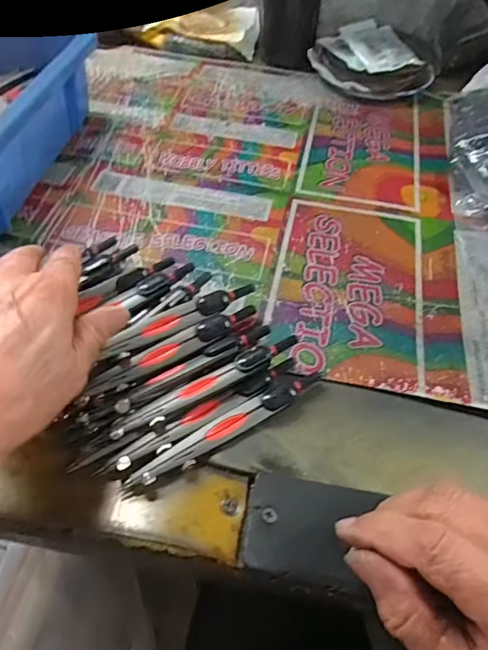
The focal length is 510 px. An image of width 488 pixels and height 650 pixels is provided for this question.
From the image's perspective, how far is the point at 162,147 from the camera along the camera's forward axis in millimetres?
478

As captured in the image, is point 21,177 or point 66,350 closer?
point 66,350

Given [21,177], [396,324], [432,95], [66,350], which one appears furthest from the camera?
[432,95]

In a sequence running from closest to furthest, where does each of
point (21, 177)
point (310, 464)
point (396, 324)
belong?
point (310, 464), point (396, 324), point (21, 177)

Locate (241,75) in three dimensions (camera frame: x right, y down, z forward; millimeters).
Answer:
(-3, -285, 581)

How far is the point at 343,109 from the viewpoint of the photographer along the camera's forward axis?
541mm

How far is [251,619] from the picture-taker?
38.0cm

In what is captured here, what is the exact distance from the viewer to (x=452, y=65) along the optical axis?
1.940 ft

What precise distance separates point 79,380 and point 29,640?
0.924 feet

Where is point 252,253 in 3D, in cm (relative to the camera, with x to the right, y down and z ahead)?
(0.7, -5.6, 39.2)

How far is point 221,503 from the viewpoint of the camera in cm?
26.7

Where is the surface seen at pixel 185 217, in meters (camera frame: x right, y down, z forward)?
(-0.048, -0.088, 0.415)

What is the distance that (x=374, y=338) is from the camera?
0.343 meters

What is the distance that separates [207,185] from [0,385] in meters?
0.290

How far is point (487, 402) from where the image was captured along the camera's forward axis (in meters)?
0.310

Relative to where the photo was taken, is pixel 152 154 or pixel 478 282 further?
pixel 152 154

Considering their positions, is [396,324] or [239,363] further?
[396,324]

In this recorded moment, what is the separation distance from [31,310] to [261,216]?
0.239 metres

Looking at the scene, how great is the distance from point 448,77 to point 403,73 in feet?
0.231

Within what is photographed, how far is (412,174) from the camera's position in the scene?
46.7 cm

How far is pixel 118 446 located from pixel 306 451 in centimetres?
10.4

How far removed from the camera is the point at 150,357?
0.983ft

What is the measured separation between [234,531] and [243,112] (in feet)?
1.381
